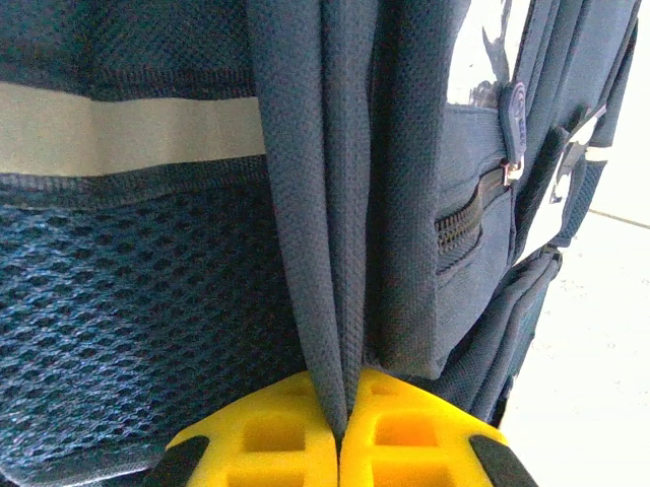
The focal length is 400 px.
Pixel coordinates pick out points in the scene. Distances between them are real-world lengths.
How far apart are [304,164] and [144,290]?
0.127 ft

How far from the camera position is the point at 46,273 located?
0.207 feet

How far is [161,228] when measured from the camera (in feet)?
0.23

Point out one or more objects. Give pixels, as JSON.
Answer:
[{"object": "mesh side pocket", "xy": [122, 304]}]

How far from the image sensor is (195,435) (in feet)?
0.21

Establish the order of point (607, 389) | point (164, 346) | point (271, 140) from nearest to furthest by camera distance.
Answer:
point (271, 140) → point (164, 346) → point (607, 389)

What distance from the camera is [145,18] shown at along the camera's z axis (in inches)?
2.28

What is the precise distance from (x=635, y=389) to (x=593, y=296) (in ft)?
0.45

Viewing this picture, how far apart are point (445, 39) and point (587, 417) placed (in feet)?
2.20

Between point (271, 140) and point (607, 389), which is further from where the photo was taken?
point (607, 389)

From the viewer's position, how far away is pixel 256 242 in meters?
0.08

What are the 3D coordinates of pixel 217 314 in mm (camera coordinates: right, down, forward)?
(-21, 14, 80)

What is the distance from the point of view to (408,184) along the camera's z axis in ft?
0.24

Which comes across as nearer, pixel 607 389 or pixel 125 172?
pixel 125 172

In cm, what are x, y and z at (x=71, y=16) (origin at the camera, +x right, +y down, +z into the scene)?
(-3.4, -3.1, 5.3)

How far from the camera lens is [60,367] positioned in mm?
69

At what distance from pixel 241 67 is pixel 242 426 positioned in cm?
5.9

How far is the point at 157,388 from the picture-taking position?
7.9 centimetres
